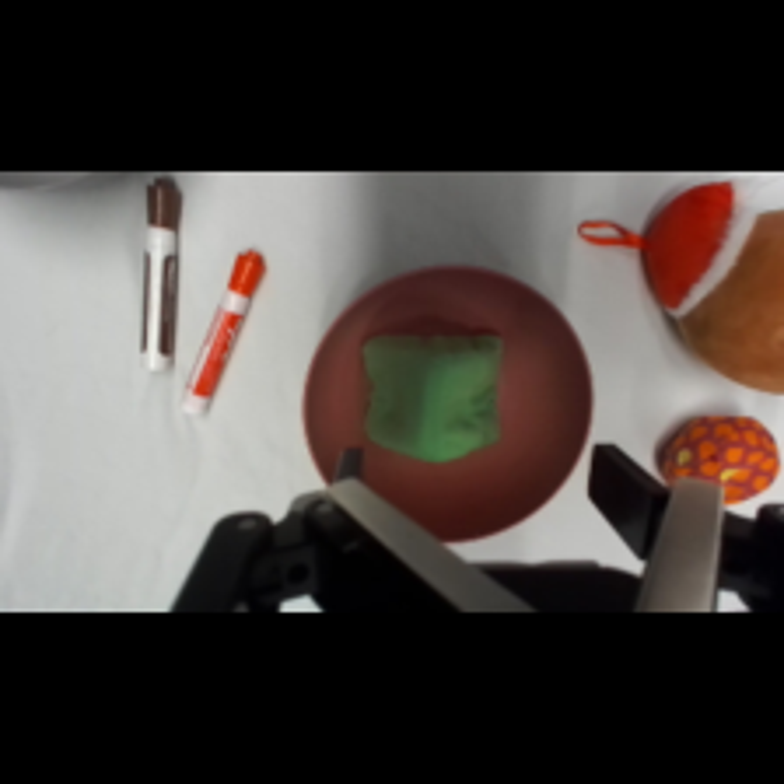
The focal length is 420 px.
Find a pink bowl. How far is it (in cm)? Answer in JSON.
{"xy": [544, 358], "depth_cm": 27.6}
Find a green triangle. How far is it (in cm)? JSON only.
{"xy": [435, 397], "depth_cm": 26.9}
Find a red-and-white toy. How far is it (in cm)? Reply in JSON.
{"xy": [698, 246], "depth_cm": 25.0}
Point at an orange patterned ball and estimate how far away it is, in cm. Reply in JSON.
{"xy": [719, 456], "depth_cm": 28.5}
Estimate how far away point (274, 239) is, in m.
0.286
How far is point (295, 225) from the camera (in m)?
0.284
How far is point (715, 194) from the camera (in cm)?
25.4
